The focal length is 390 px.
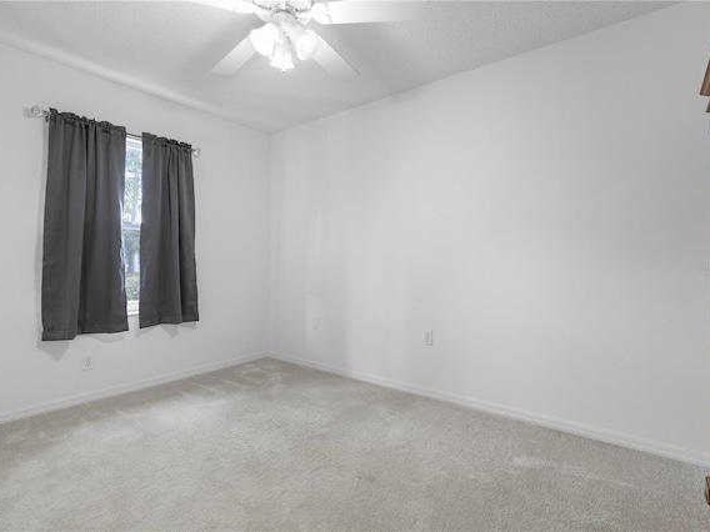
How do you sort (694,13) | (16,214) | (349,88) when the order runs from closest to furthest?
(694,13)
(16,214)
(349,88)

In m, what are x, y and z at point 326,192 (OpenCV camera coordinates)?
(-0.28, -0.72, 3.84)

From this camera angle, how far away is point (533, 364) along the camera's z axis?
2.66m

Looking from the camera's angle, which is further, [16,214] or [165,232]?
[165,232]

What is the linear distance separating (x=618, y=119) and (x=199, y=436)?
10.2 ft

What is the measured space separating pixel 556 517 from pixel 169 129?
380 centimetres

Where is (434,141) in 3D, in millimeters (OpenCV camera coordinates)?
(620, -978, 3114)

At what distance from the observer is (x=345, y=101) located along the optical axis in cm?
347

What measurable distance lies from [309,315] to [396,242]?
125 centimetres

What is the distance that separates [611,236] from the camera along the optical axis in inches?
94.1

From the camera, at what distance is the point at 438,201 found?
3097 mm

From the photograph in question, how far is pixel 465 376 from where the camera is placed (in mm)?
2945

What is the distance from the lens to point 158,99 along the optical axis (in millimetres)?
3340

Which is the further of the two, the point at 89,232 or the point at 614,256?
the point at 89,232

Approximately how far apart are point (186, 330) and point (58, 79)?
2.18 meters

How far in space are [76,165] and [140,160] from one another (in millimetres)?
624

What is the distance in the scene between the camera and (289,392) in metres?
3.15

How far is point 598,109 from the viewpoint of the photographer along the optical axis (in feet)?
7.98

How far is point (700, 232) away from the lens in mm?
2145

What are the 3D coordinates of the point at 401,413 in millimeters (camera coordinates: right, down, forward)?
(323, 1029, 2745)

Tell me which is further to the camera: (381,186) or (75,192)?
(381,186)

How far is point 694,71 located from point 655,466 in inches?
82.7

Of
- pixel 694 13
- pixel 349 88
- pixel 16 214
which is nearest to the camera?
pixel 694 13
